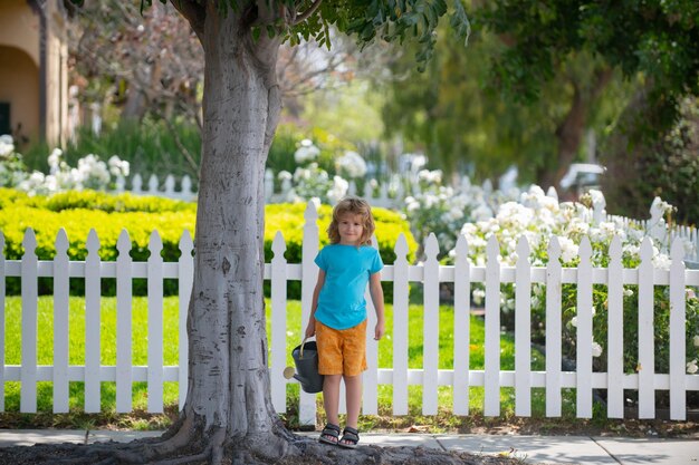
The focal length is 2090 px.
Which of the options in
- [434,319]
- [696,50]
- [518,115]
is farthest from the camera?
[518,115]

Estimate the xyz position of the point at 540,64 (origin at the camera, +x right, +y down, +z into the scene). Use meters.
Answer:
(1.93, -1.70, 21.09)

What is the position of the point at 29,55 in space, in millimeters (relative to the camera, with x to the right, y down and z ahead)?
(-5298, -2940, 34656)

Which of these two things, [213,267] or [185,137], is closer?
[213,267]

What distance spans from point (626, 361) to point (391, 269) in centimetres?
177

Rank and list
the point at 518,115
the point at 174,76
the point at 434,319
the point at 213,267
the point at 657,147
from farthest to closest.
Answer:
the point at 518,115, the point at 174,76, the point at 657,147, the point at 434,319, the point at 213,267

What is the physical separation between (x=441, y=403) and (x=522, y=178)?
3199 cm

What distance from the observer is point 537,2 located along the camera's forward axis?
20.1 m

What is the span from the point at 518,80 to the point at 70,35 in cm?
1553

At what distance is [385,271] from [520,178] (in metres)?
33.3

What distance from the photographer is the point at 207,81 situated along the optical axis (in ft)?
33.5

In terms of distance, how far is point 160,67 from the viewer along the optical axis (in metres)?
30.6

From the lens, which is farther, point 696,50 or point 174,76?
point 174,76

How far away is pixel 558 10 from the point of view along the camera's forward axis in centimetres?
2081

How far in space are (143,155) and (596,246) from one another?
59.5ft

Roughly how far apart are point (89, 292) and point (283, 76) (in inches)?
632

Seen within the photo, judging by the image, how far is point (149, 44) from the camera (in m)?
29.0

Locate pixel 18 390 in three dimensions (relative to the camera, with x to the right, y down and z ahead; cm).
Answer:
(-217, 104, 1370)

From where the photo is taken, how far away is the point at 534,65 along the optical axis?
21078 mm

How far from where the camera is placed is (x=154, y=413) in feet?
41.0

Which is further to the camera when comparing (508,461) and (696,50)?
(696,50)

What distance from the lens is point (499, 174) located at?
158ft

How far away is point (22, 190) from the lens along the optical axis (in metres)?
26.8
